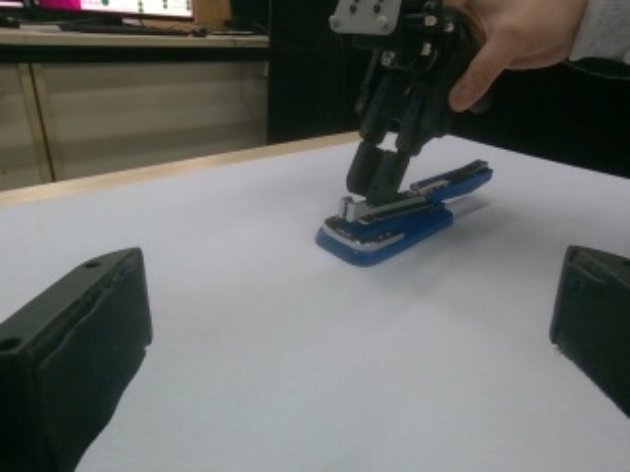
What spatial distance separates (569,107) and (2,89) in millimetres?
1257

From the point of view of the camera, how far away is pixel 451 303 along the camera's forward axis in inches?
11.14

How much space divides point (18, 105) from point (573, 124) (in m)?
1.255

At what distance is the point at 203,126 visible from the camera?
4.627 feet

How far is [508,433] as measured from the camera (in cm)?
19.6

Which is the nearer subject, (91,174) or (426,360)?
(426,360)

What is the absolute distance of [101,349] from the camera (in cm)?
7.2

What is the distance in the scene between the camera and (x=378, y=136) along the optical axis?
1.079 feet

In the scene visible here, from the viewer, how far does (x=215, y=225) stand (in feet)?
1.163

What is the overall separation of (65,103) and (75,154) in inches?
5.57

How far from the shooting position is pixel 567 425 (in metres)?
0.203

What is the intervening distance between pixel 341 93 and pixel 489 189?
0.721m

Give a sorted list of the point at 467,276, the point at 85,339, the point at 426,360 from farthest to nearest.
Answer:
1. the point at 467,276
2. the point at 426,360
3. the point at 85,339

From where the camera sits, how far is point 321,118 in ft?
3.898

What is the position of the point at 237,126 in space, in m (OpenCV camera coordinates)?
(-0.273, -0.382, 1.491)

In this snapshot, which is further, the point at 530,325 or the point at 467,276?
the point at 467,276

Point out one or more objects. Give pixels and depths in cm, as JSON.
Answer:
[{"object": "stapler", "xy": [398, 211], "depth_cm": 35.0}]

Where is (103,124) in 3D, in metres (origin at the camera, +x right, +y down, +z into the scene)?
(-0.607, -0.319, 1.206)
